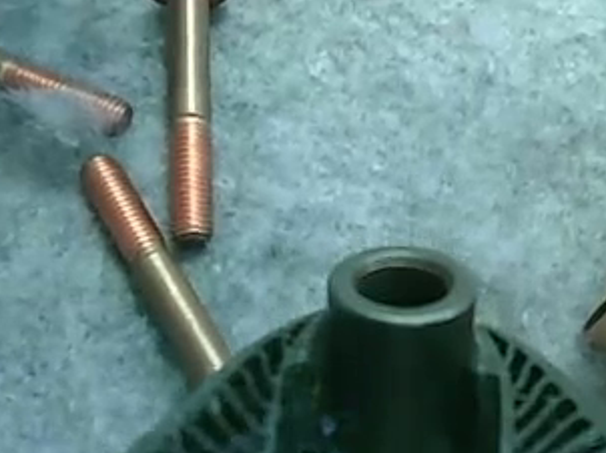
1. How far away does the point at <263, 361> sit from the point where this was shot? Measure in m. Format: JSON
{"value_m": 0.114}
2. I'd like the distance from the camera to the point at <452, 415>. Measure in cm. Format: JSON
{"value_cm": 11.6}
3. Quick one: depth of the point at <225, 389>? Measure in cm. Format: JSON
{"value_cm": 10.9}
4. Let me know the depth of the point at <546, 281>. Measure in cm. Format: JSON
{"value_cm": 20.9}
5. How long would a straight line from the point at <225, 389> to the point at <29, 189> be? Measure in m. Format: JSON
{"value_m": 0.131}
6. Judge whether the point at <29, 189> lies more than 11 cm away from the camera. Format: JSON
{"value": true}
